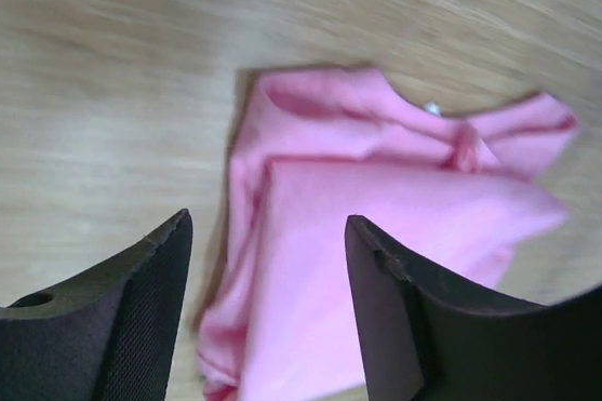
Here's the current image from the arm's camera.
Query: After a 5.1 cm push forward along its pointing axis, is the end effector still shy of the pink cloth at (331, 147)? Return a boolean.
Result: True
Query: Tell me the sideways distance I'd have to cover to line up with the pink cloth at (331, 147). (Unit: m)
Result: Right: 0.030 m.
